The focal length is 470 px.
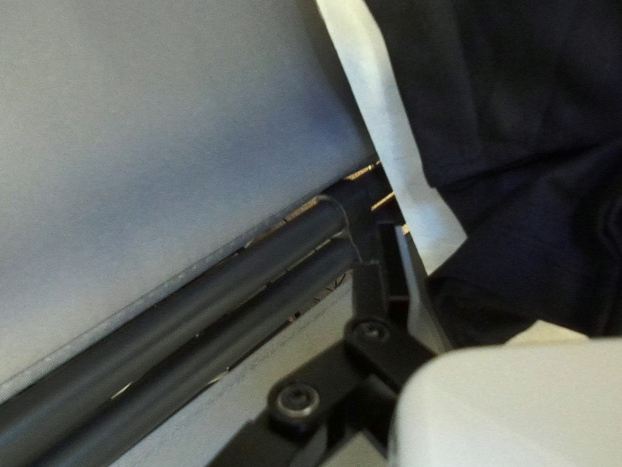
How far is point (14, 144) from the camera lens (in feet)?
0.557

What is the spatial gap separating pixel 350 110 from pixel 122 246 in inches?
5.37

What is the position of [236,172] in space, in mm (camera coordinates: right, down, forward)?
(-33, -27, 214)

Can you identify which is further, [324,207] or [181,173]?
[324,207]

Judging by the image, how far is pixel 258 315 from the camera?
0.707ft

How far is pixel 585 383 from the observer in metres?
0.068

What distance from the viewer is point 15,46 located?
176 millimetres

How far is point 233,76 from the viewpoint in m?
0.221

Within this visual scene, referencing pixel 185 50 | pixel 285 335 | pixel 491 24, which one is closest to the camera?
pixel 491 24

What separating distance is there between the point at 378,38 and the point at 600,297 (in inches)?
5.58

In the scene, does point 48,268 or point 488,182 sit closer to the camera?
point 48,268

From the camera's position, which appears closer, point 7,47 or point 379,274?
point 379,274

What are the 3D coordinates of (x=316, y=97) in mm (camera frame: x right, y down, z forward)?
(3, -70, 244)

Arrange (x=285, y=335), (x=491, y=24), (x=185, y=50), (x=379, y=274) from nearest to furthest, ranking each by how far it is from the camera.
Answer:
1. (x=379, y=274)
2. (x=491, y=24)
3. (x=185, y=50)
4. (x=285, y=335)

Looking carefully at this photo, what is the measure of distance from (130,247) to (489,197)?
5.78 inches

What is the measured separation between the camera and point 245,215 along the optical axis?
0.212 m

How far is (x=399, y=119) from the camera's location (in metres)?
0.219

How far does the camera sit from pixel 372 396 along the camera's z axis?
101mm

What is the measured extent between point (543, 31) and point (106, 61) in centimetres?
16.4

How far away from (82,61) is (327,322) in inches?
6.41

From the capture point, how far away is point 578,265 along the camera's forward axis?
0.580ft

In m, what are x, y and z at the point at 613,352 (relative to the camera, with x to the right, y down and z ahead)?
(0.049, 0.019, 0.073)

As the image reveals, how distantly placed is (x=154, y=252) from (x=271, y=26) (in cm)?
12.6
